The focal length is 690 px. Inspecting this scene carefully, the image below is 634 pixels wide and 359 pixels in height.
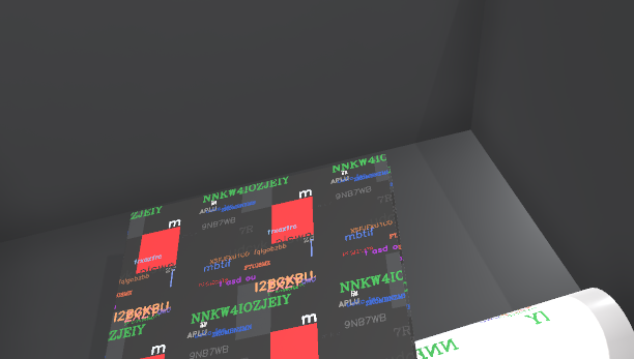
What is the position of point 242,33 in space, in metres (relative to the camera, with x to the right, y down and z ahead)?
(-0.049, -0.096, 0.458)

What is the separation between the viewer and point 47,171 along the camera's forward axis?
0.492 metres

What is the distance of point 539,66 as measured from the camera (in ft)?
1.437

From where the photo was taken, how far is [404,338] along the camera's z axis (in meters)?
0.343

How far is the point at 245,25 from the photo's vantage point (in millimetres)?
454

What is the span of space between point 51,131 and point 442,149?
293 millimetres

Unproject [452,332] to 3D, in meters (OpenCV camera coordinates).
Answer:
(0.075, 0.084, 0.381)

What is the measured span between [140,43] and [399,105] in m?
0.201

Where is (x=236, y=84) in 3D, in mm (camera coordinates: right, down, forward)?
(-55, -66, 484)

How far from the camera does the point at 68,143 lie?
481 mm

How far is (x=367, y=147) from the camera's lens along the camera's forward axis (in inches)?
22.01

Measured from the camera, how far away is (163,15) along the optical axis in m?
0.435

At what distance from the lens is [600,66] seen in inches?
14.63

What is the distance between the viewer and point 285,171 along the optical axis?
55.2 centimetres

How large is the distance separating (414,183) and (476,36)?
0.121 meters
